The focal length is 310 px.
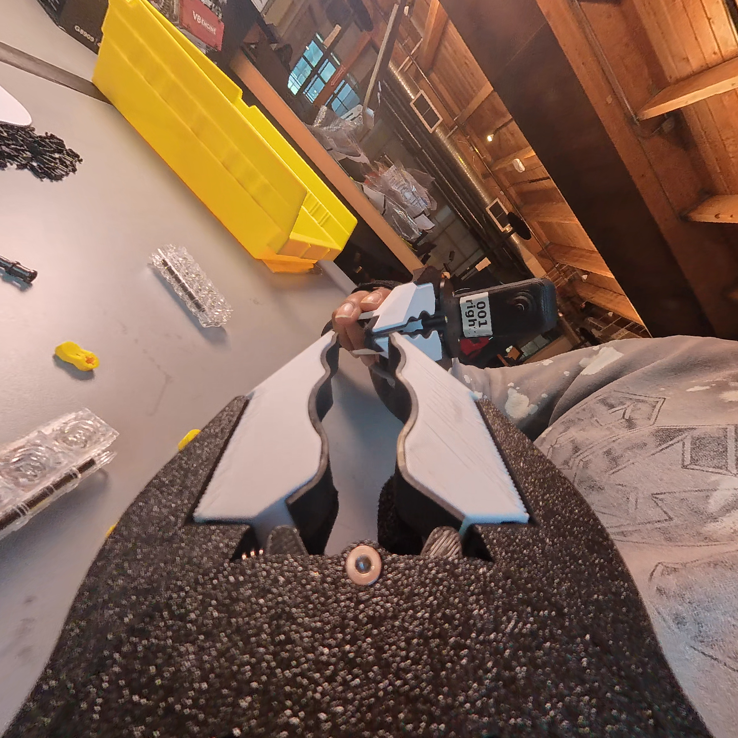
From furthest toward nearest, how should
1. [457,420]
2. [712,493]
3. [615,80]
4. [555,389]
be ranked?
1. [615,80]
2. [555,389]
3. [712,493]
4. [457,420]

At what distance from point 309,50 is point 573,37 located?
351.3cm

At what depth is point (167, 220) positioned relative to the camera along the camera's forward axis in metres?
0.283

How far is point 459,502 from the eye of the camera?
66 millimetres

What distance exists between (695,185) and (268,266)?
487.3cm

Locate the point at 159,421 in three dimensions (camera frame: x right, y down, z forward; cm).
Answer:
(-10.7, 2.7, 15.7)

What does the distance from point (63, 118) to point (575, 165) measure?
4501 mm

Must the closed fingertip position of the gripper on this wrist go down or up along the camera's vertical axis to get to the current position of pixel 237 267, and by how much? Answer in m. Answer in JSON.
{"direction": "up", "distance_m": 0.094}

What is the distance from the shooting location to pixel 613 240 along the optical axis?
12.101 feet

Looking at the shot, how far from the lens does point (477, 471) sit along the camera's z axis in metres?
0.073

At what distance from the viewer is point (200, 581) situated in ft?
0.172

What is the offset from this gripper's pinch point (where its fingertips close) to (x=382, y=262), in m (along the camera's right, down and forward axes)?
(0.031, -0.229, 0.554)

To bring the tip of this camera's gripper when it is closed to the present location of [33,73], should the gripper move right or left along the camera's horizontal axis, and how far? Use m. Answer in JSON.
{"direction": "left", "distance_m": 0.296}

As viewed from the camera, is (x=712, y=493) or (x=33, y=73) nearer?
(x=712, y=493)

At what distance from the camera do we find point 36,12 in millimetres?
357

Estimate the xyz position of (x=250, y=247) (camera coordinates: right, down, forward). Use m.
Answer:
(-0.139, -0.143, 0.364)

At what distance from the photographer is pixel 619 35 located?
108.57 inches

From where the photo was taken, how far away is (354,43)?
4336mm

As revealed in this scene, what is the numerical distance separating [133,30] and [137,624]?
512mm

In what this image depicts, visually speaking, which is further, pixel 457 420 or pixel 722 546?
pixel 722 546

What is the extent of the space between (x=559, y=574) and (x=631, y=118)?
15.097ft

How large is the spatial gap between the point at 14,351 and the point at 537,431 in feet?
1.620

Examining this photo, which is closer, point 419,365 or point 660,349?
point 419,365

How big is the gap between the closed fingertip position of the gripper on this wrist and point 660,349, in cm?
37.3

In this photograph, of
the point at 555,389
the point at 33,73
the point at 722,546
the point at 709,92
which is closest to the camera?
the point at 722,546

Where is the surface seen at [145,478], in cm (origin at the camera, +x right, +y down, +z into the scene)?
(-9.9, 4.8, 13.7)

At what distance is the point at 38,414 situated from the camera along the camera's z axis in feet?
0.403
